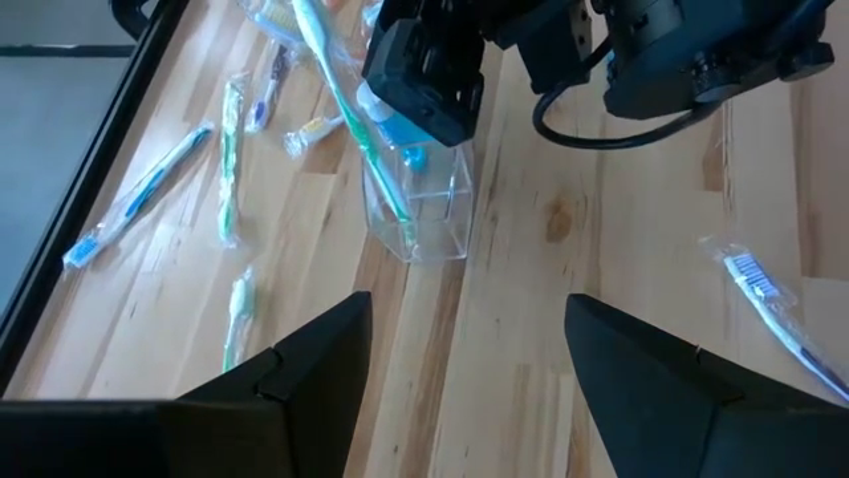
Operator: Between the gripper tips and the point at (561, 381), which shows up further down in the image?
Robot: The point at (561, 381) is further down in the image.
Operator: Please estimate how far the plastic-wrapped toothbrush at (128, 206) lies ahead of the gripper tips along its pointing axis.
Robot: About 31.7 centimeters along the axis.
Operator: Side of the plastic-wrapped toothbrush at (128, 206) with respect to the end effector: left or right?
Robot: That's left.
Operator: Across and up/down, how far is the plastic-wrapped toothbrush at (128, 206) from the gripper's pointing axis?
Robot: Move the gripper 31.2 centimeters left and 5.6 centimeters down.
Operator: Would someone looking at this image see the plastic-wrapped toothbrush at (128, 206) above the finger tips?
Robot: Yes.
